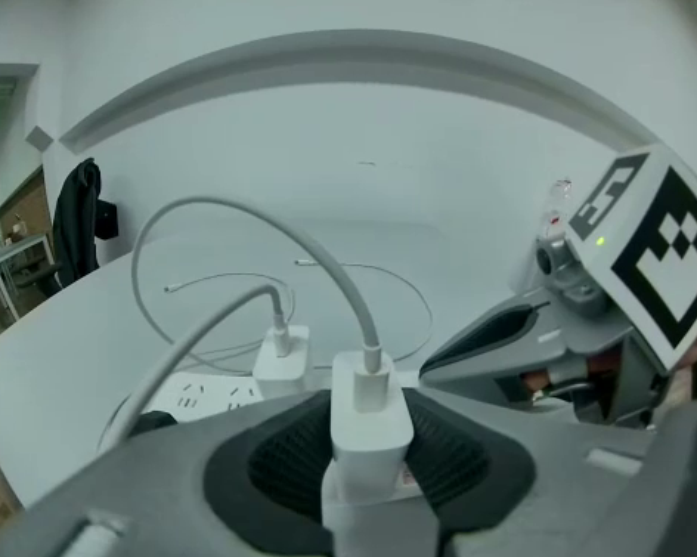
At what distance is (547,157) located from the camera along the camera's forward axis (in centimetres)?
73.7

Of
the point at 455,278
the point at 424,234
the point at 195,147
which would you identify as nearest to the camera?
the point at 455,278

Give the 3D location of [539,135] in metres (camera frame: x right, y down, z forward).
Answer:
(0.849, -0.667, 0.705)

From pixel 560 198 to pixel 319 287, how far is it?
4.034 ft

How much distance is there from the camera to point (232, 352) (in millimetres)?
229

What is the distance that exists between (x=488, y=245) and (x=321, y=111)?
997mm

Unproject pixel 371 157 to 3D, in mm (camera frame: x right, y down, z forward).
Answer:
(94, -532, 907)

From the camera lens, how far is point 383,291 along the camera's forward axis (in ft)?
1.187

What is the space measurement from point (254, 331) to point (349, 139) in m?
0.926

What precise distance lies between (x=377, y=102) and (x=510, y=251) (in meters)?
0.942

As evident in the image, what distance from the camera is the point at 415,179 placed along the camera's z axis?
0.912 m

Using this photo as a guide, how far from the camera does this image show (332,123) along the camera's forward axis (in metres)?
0.869

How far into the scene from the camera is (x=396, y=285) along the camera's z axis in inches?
15.13

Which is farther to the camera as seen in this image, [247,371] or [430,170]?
[430,170]

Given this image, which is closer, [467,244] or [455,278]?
[455,278]

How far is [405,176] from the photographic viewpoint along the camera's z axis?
3.004 feet

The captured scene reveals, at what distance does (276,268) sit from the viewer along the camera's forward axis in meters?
0.444

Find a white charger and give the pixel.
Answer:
(372, 433)
